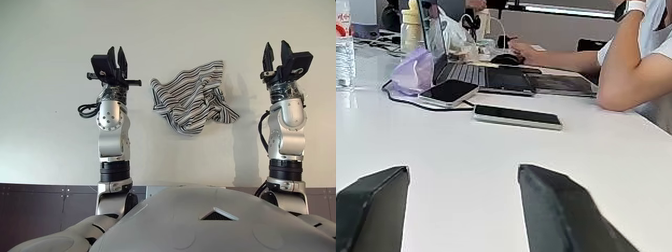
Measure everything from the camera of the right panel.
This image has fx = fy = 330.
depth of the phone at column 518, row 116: 0.595m
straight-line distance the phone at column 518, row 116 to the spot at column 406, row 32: 0.508m
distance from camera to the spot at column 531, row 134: 0.539m
